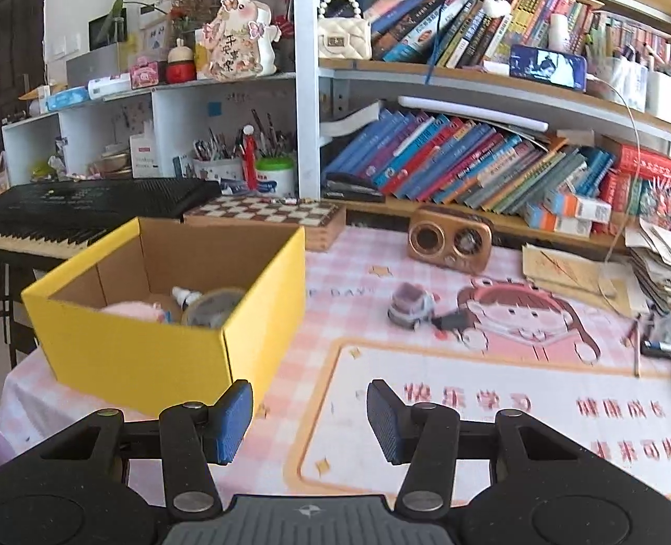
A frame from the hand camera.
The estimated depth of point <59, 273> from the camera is 344 millimetres.
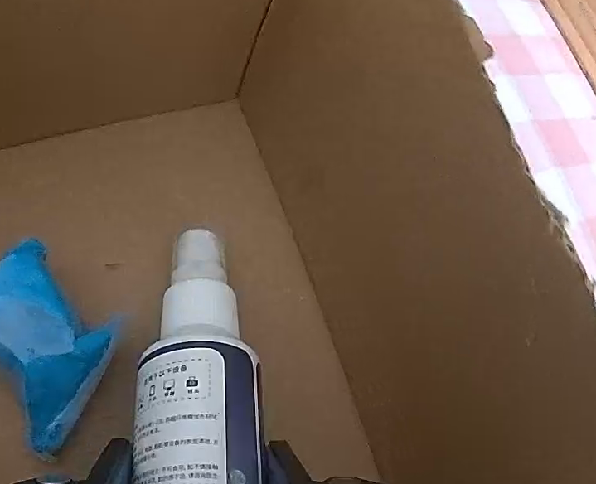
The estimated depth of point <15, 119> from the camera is 187 millimetres.
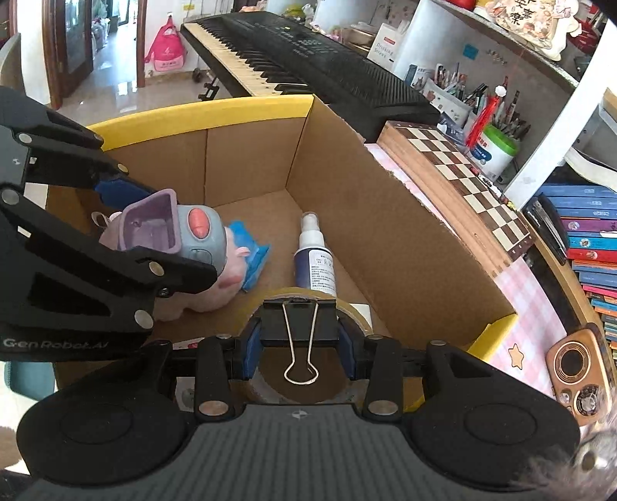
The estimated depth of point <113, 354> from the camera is 70 millimetres.
